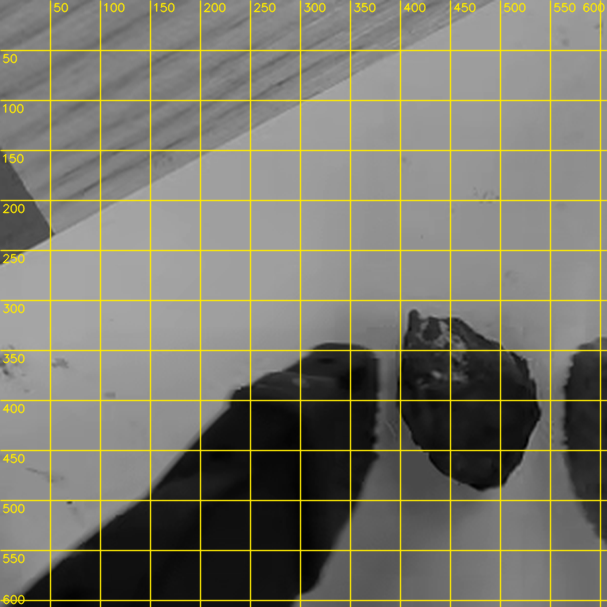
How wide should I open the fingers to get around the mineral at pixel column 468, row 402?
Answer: 24 mm
